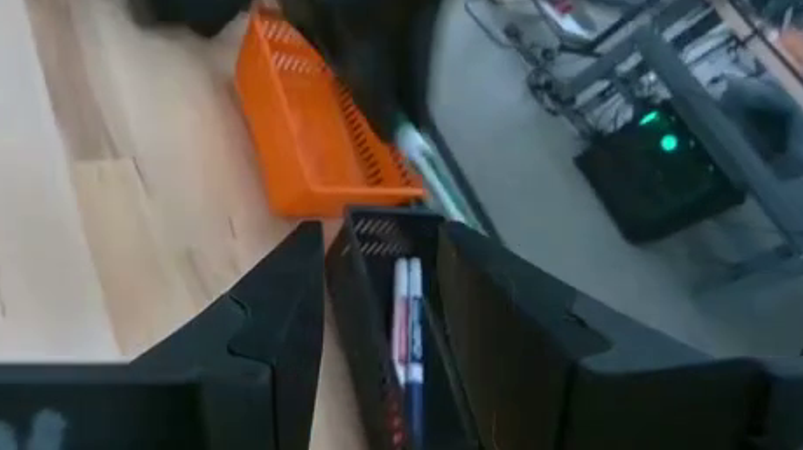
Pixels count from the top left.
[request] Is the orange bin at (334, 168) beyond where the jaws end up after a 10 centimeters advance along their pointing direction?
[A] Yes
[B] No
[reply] [A]
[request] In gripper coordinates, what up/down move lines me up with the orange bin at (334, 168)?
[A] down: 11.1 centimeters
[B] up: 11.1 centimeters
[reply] [A]
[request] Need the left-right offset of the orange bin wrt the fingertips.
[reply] Left: 0.5 centimeters.
